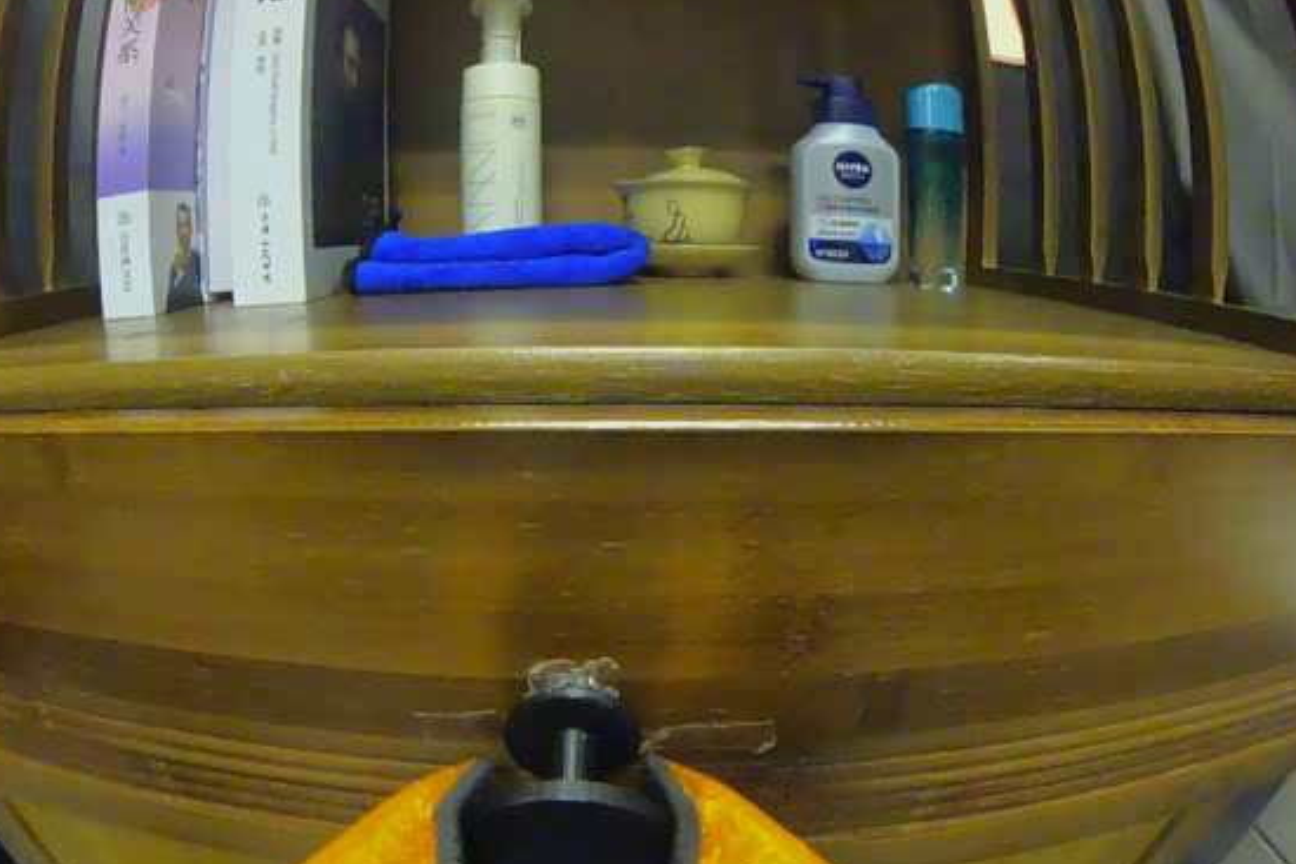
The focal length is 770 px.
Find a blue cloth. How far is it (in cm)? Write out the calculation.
Pixel: (576, 253)
Endpoints: (358, 263), (648, 251)
Apparent span = √((648 - 358)² + (263 - 251)²) = 290 px
Real span ≈ 13.5 cm
Depth = focal length × real span / apparent span = 770 × 13.5 / 290 = 35.8 cm
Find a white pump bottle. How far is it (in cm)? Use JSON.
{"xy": [503, 83], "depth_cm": 36.4}
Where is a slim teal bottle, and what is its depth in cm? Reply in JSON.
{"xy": [931, 100], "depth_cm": 36.9}
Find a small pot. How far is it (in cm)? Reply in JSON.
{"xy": [691, 201], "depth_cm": 39.1}
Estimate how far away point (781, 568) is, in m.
0.146
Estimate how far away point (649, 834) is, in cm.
11.8
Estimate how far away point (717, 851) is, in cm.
10.9
